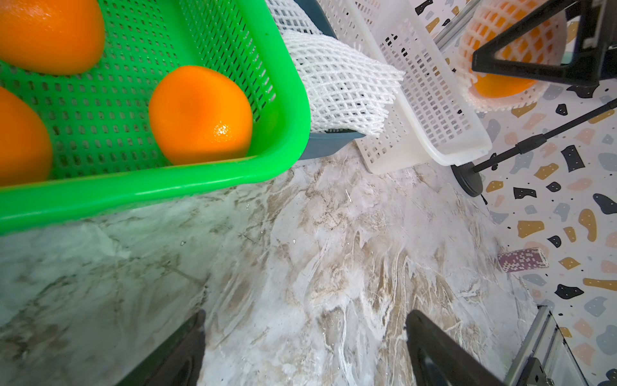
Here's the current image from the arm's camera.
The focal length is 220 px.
viewer distance to the spot at pixel (386, 30) (centimetres) = 44.3
viewer distance to the spot at pixel (402, 352) (centimetres) = 24.6
viewer distance to the spot at pixel (347, 326) (centimetres) = 22.1
viewer distance to the spot at pixel (50, 258) (centimetres) = 13.1
viewer distance to the spot at pixel (122, 83) (centimetres) = 18.5
viewer distance to the spot at pixel (216, 206) (centimetres) = 19.4
measured distance the spot at pixel (386, 30) to the spot at pixel (486, 300) (centimetres) = 52.1
the spot at pixel (486, 300) depth estimate (centimetres) = 38.5
